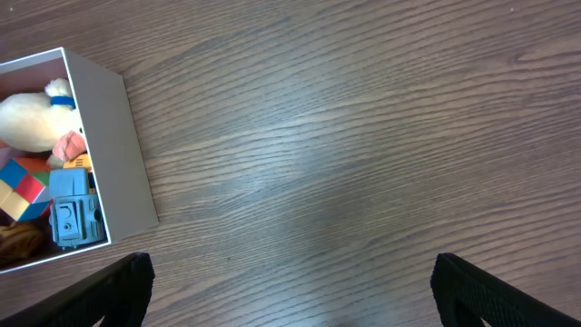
Input: How far to go forward till I'm level with the blue toy at pixel (77,225)?
Output: 16.7 cm forward.
Input: Does the blue toy at pixel (77,225) lie on the left-hand or right-hand side of the gripper?
Output: It's left for the blue toy at pixel (77,225).
